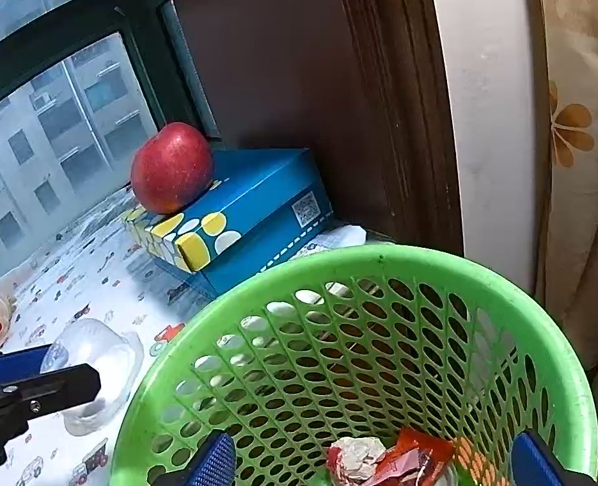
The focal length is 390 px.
Q: Work out how far the point at x=576, y=166 is from the camera's viewpoint. Answer in a sentence.
A: I'd say 445 mm.
Q: Distance of the point at x=51, y=330 from the lens? Tell me briefly.
A: Maybe 509 mm.
Q: At what distance from the camera does the point at x=421, y=370 appear? Tell me briefly.
A: About 300 mm.
Q: So how far away from us is the point at x=220, y=476 in this picture? Tell me briefly.
A: Somewhere near 96 mm.
Q: Which is further off, the point at x=245, y=13 or the point at x=64, y=452? Tell me briefly.
A: Looks like the point at x=245, y=13.
Q: From where this photo was taken, how far away is the point at x=303, y=44? Tell me briefly.
A: Roughly 314 mm.
